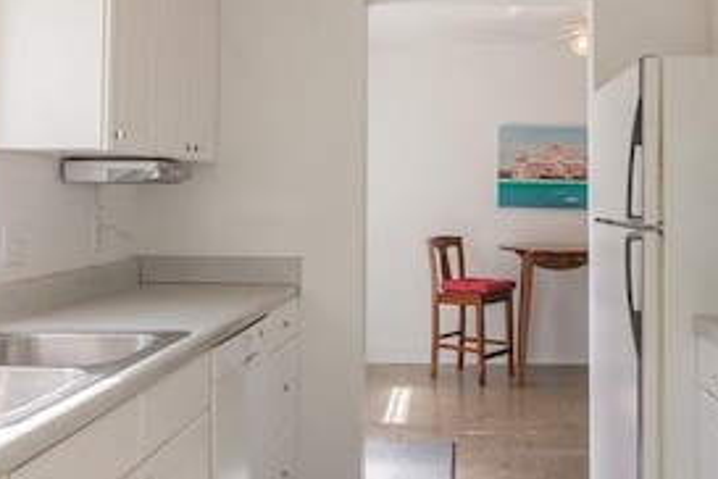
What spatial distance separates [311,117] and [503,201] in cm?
346

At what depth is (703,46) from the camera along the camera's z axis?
3.08 metres

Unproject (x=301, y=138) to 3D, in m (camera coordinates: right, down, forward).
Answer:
(-0.22, -0.40, 3.26)

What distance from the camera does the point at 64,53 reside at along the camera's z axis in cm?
238

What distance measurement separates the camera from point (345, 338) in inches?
125

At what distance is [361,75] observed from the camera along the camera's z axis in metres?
3.26

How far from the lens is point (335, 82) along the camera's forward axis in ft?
10.7

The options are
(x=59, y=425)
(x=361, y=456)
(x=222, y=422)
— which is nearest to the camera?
(x=59, y=425)

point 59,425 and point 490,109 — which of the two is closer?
point 59,425

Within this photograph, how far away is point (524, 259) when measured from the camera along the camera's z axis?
5.79m

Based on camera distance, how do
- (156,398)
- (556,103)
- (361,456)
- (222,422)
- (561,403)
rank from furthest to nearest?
(556,103), (561,403), (361,456), (222,422), (156,398)

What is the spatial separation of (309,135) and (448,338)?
346 cm

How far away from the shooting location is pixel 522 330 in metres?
5.73

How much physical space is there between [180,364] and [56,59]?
108 centimetres

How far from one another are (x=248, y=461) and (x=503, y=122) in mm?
4693

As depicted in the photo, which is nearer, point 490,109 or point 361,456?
point 361,456

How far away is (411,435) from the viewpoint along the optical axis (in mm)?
4354

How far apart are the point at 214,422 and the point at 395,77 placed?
16.2 ft

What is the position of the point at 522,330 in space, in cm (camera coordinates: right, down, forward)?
(125, 70, 573)

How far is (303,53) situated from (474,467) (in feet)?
6.90

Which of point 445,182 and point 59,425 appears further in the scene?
point 445,182

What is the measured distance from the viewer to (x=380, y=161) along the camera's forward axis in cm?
657

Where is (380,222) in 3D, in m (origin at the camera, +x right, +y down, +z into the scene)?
(0.20, -0.12, 6.56)
